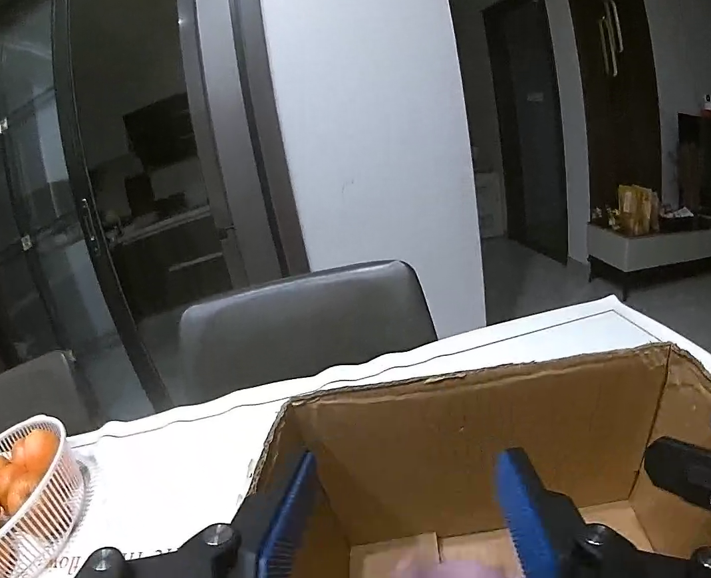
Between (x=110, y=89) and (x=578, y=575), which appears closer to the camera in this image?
(x=578, y=575)

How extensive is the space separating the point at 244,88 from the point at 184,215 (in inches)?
82.49

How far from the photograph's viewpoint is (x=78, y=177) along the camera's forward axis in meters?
1.20

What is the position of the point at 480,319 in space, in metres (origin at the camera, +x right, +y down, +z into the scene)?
(0.469, 0.110, 1.489)

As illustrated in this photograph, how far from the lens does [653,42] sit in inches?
71.82

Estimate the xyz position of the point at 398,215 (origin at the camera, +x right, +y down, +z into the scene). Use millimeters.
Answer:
(137, -243, 1321)

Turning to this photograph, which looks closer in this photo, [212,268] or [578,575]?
[578,575]

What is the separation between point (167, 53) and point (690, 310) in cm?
411.6

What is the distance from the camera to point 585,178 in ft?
7.19

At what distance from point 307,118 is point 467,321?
91.3cm

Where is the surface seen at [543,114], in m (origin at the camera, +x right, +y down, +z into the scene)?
(1.261, -1.290, 2.495)

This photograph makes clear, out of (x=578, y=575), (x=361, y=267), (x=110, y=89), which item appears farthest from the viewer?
(x=110, y=89)

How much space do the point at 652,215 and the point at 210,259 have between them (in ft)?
10.18

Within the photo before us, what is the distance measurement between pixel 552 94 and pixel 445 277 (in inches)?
73.01

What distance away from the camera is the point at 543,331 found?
0.51m

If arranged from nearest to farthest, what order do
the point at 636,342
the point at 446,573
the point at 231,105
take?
the point at 446,573 → the point at 636,342 → the point at 231,105

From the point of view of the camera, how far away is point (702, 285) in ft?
6.47

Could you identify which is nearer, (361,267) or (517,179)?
(361,267)

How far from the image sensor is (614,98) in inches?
76.92

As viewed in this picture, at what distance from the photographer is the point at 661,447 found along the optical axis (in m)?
0.10

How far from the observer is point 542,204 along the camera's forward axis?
285.3 cm

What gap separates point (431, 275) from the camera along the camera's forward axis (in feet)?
4.61

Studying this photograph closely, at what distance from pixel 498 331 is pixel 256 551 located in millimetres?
514
